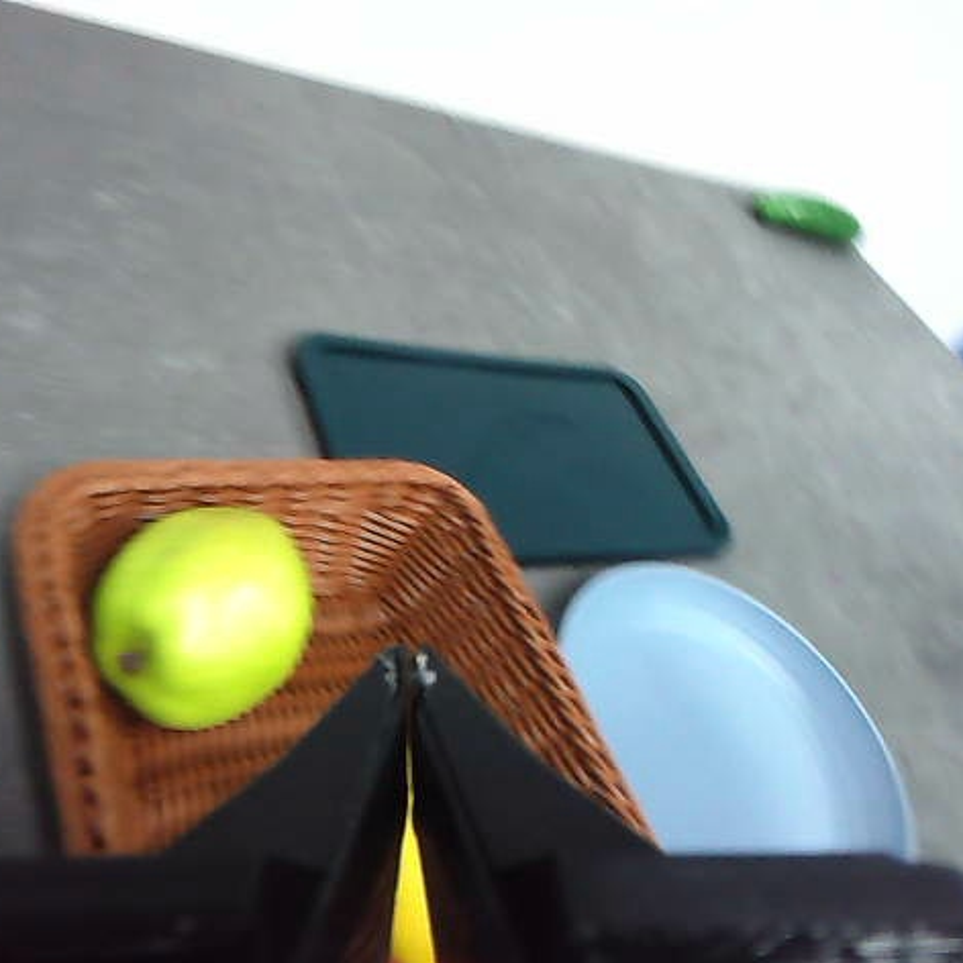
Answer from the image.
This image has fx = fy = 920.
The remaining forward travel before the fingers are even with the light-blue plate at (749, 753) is 28.2 cm.
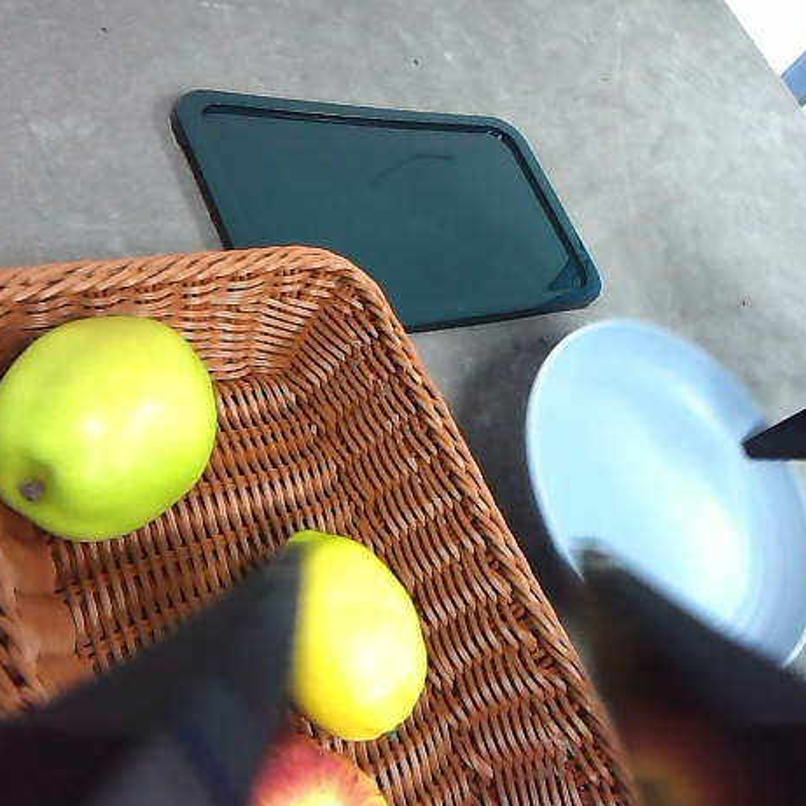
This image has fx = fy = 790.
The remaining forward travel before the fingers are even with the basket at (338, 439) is 22.9 cm.
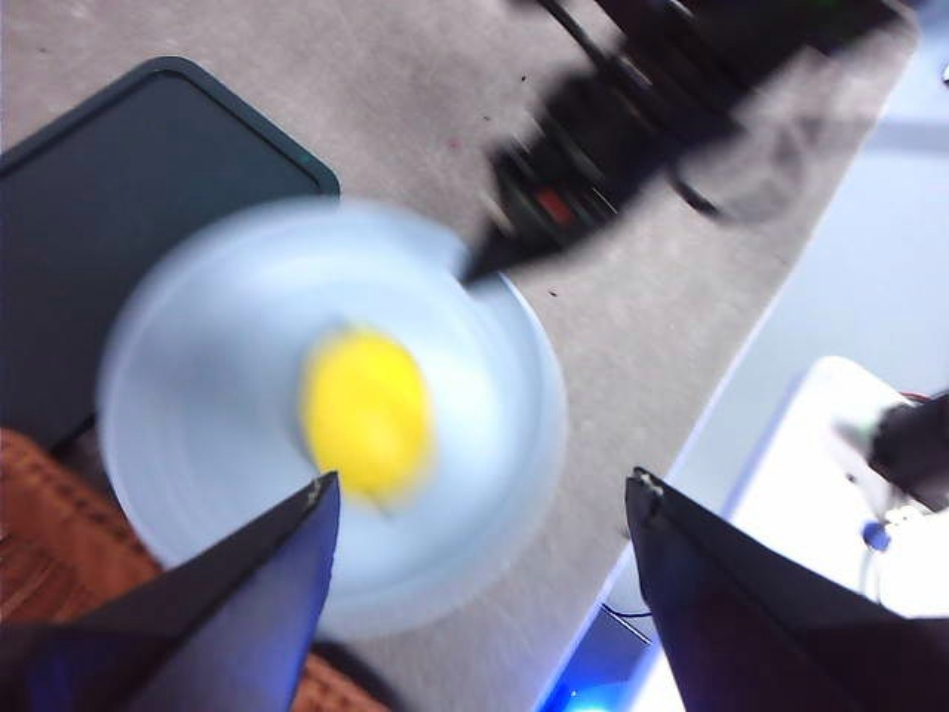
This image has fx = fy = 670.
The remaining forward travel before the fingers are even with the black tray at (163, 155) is 33.3 cm.
